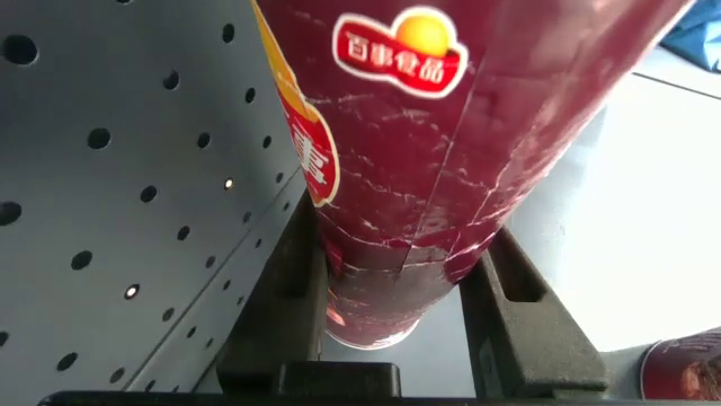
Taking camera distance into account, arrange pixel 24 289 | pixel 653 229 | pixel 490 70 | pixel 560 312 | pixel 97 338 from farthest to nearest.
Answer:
pixel 653 229 → pixel 97 338 → pixel 24 289 → pixel 560 312 → pixel 490 70

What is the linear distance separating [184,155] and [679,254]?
295 mm

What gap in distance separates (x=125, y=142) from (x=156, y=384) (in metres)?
0.115

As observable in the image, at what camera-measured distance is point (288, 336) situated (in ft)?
0.232

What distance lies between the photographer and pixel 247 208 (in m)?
0.174

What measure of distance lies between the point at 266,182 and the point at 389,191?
130mm

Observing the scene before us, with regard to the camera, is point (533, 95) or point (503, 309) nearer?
point (533, 95)

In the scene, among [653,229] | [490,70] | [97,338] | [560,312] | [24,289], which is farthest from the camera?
[653,229]

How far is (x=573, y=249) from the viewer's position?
0.240 metres

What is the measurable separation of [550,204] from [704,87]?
219 mm

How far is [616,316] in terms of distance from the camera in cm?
21.7

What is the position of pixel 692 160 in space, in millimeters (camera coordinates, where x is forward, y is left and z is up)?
(285, -257, 33)

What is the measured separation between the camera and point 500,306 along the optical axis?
77 mm

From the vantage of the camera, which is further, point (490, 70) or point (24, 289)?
point (24, 289)

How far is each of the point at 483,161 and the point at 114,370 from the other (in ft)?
0.507

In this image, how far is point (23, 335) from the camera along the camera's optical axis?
0.334ft

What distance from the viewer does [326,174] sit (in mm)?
64

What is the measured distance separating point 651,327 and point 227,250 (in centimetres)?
23.9

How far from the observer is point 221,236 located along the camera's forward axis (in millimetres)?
165

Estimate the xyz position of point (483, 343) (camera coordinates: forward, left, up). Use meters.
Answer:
(0.082, -0.028, -0.031)

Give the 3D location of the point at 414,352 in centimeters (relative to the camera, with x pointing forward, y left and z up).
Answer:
(20.2, -3.0, -8.1)

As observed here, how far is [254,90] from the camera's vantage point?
0.146m

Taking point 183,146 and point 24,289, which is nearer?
point 24,289
